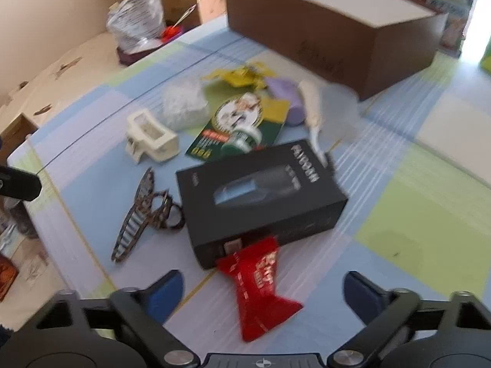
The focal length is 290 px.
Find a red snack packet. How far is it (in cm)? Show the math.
Location: (260, 286)
Endpoints: (242, 248), (274, 327)
Size in pixels = √((274 − 242)² + (327 − 248)²) = 85 px
True size ≈ 6.7 cm
Distance from the camera = focal length × true size / size in pixels = 290 × 6.7 / 85 = 22.9 cm
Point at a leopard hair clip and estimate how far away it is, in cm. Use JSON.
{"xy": [144, 209], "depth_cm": 25.2}
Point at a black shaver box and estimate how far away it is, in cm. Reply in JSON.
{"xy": [260, 197], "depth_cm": 22.9}
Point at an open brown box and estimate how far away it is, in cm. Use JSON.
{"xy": [333, 27], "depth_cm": 31.6}
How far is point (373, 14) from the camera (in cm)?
47.0
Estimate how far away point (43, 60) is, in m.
1.126
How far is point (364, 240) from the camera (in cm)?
25.3
